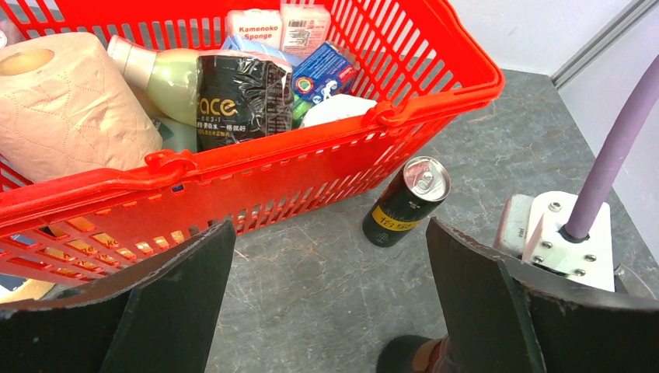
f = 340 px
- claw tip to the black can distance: 212 millimetres
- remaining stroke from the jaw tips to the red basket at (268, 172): 101 millimetres
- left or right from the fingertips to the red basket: left
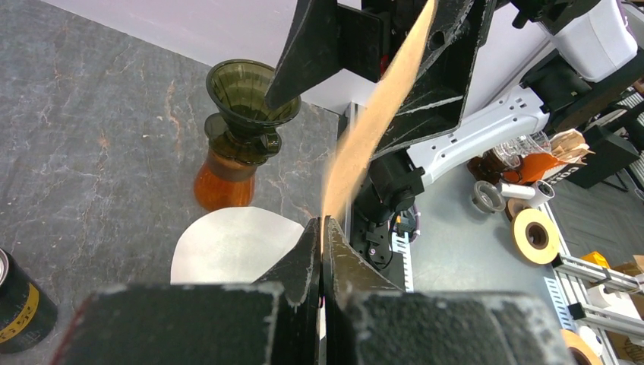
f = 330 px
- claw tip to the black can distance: 291 millimetres
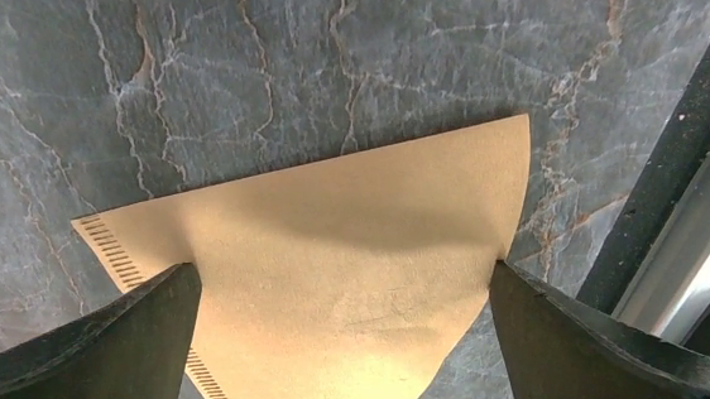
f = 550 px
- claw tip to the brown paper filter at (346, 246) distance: 10 millimetres
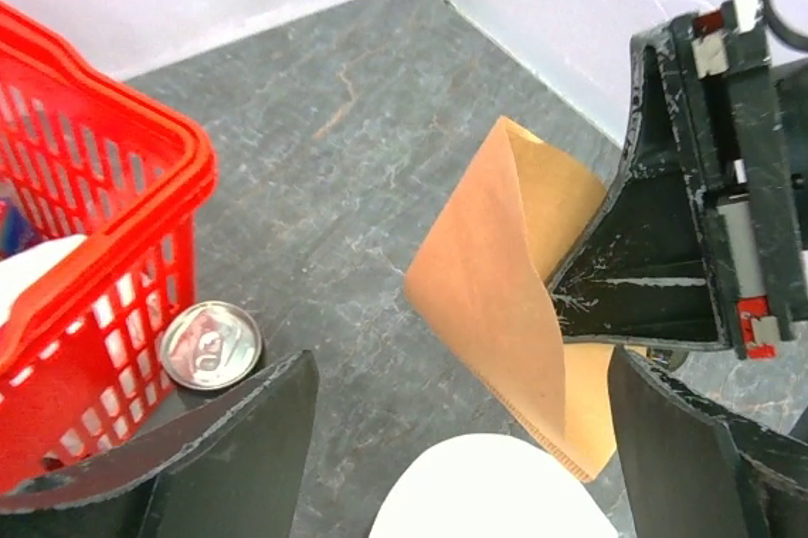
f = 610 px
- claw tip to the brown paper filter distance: 86 millimetres
